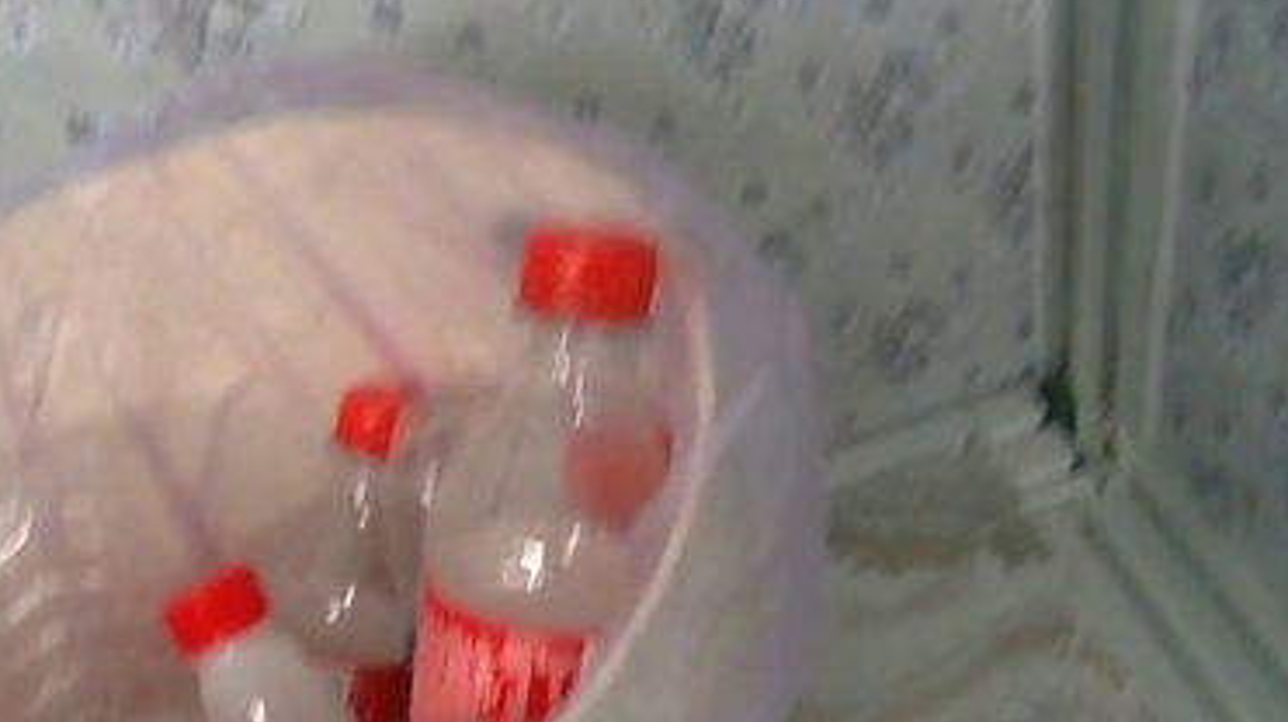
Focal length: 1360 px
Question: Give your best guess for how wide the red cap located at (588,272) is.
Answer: Roughly 1.1 inches.

